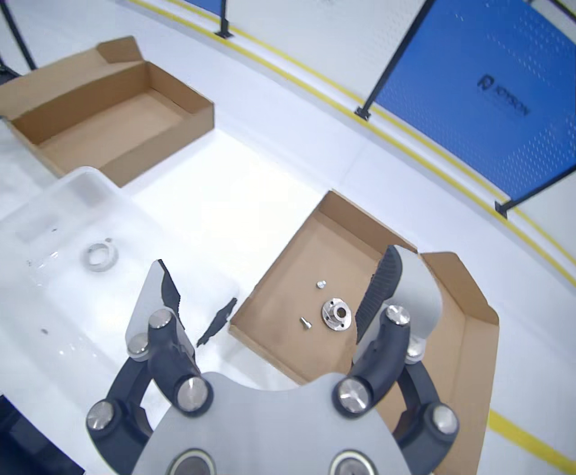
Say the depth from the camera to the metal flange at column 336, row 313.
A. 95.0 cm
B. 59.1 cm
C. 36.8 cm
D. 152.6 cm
C.
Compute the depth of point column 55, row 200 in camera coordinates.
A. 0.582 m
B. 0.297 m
B.
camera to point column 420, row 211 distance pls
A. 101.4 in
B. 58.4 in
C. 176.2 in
B.
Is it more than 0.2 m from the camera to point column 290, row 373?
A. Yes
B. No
A.
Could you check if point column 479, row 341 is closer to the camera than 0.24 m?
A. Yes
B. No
B.
